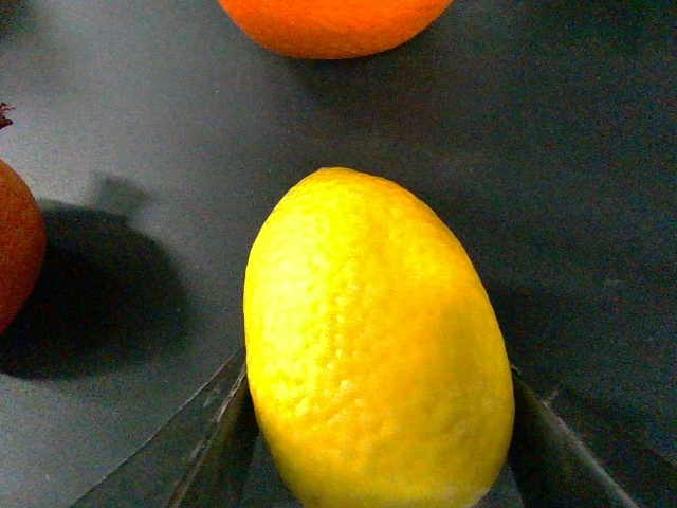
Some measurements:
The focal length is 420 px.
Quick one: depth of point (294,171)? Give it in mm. about 147mm
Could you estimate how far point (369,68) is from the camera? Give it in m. about 0.155m
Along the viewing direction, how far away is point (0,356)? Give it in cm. about 13.4cm
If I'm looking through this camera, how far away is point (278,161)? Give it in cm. about 14.9cm
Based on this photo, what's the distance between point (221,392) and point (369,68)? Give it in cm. about 12.8cm
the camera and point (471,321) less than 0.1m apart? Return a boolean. true
